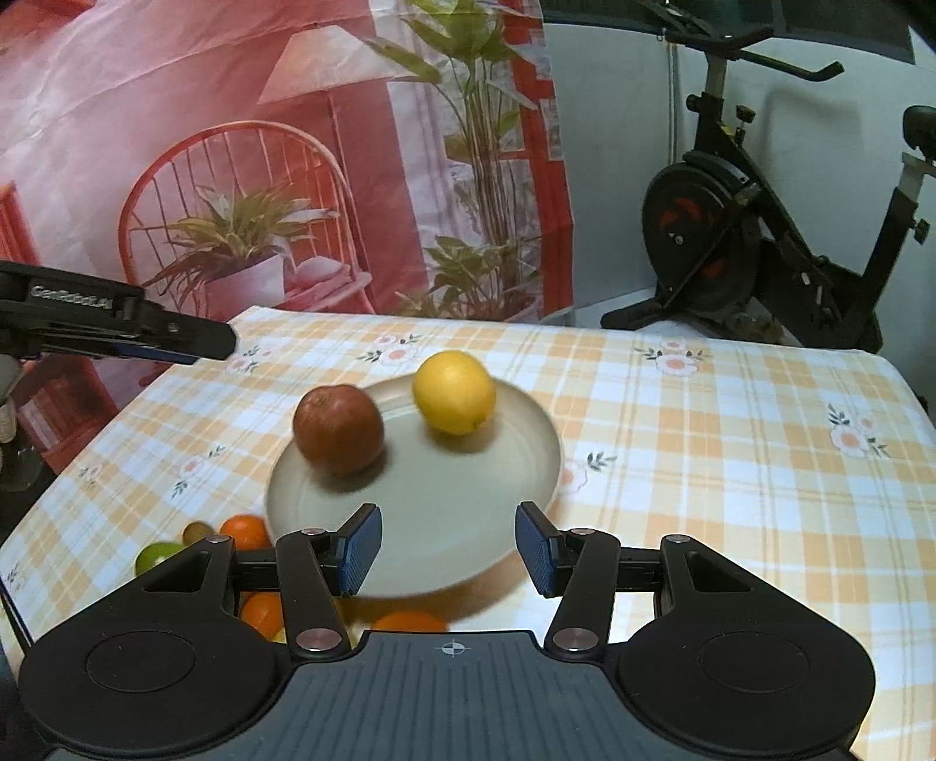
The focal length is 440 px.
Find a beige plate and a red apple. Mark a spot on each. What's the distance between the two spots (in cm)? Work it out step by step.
Beige plate: at (527, 463), depth: about 28.1 cm
Red apple: at (338, 429), depth: about 27.4 cm
Offset across the image: about 12.4 cm
Depth offset = 28.1 - 27.4 = 0.7 cm
Straight-line distance = sqrt(offset across the image^2 + depth offset^2) = sqrt(12.4^2 + 0.7^2) = 12.4 cm
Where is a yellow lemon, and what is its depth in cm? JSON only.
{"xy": [455, 391], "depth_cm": 29.2}
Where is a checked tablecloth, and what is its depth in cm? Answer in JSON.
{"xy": [732, 445], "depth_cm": 25.9}
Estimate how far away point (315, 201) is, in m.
0.656
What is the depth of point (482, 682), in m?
0.050
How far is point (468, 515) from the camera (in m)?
0.260
